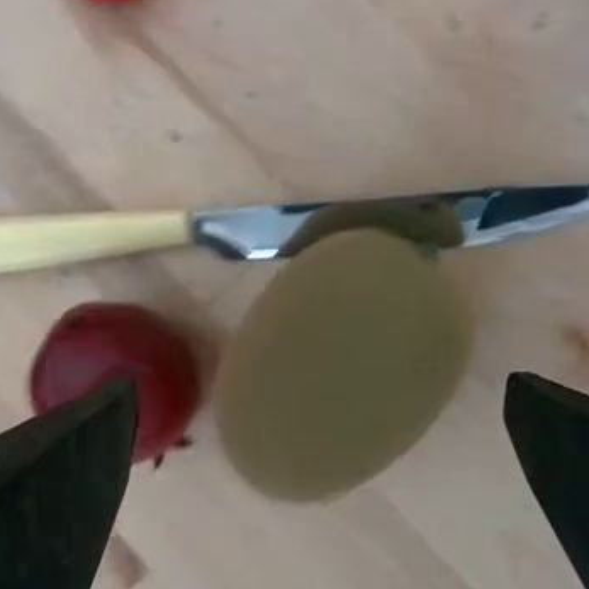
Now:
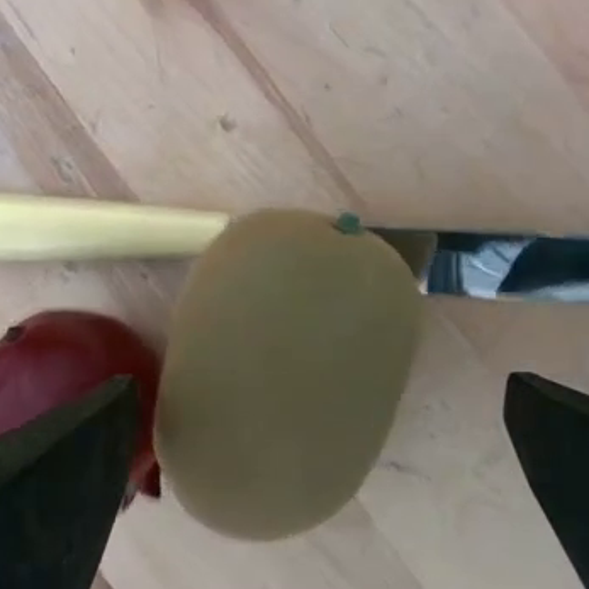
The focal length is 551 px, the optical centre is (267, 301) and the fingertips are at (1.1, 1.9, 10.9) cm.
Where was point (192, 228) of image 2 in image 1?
[160, 224]
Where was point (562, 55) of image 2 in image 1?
[430, 45]
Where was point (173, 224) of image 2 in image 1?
[145, 224]
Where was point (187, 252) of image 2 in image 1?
[161, 245]
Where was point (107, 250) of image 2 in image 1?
[96, 253]
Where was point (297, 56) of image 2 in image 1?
[223, 74]
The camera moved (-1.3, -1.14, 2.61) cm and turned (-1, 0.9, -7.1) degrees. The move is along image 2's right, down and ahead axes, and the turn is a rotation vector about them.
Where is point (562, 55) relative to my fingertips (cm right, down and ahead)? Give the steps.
Same point in image 1: (430, 45)
Lens distortion: small
With the camera's turn undone = (430, 45) rotated by (1, -0.9, 7.1) degrees = (453, 56)
Shift in x = 453 − 562 = -109 px
Pixels from centre = 453 − 267 = 186 px
Depth = (focal length × move right − pixels from centre × move ahead) ÷ shift = (551 × (-1.3) − 186 × 2.61) ÷ (-109) = (-716.3 − 485.46) ÷ (-109) = -1201.76 ÷ (-109) = 11.0 cm
Right of the camera = (x − centre x) × depth ÷ focal length = (562 − 267) × 11.0 ÷ 551 = 5.9 cm
Down from the camera = (y − centre y) × depth ÷ focal length = (55 − 301) × 11.0 ÷ 551 = -4.9 cm
From the fingertips = (right, down, depth) − fingertips = (5.9, -4.9, 11.0) − (1.1, 1.9, 10.9) = (4.8, -6.8, 0.1) cm
Between the fingers? no
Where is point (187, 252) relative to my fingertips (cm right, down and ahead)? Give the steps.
Same point in image 1: (161, 245)
Lens distortion: small
With the camera's turn undone = (161, 245) rotated by (1, -0.9, 7.1) degrees = (160, 222)
Shift in y = 222 − 252 = -30 px
Pixels from centre = 222 − 301 = -79 px
Depth = (focal length × move down − pixels from centre × move ahead) ÷ shift = (551 × (-1.14) − (-79) × 2.61) ÷ (-30) = (-628.14 − (-206.19)) ÷ (-30) = -421.95 ÷ (-30) = 14.1 cm
Right of the camera = (x − centre x) × depth ÷ focal length = (187 − 267) × 14.1 ÷ 551 = -2.0 cm
Down from the camera = (y − centre y) × depth ÷ focal length = (252 − 301) × 14.1 ÷ 551 = -1.3 cm
From the fingertips = (right, down, depth) − fingertips = (-2.0, -1.3, 14.1) − (1.1, 1.9, 10.9) = (-3.1, -3.2, 3.2) cm
Between the fingers? no
